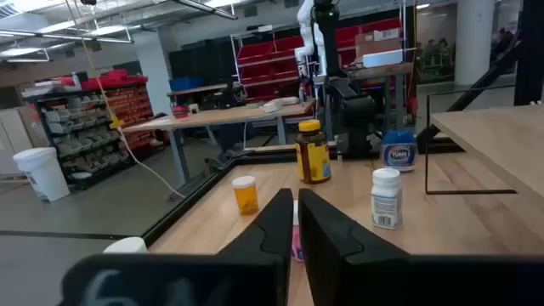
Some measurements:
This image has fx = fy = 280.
how wide would u say the small white bottle at 386,177 is
Answer in centimetres.
Answer: The estimated width of the small white bottle at 386,177 is 4 centimetres.
How far is the yellow cap at 310,126 from where the picture was taken? Answer in centimetres.
Answer: The camera sees the yellow cap at 310,126 at a depth of 62 centimetres.
How far off is the small white bottle at 386,177 from whoever took this picture? Answer in centimetres.
Answer: The depth of the small white bottle at 386,177 is 41 centimetres.
From this vantage point, how far off is the white cap at 242,182? Answer in centimetres.
Answer: By my estimate, the white cap at 242,182 is 52 centimetres from the camera.
What would the small white bottle at 386,177 measure tip to tip? Answer in centimetres.
Answer: The real-world length of the small white bottle at 386,177 comes to approximately 9 centimetres.
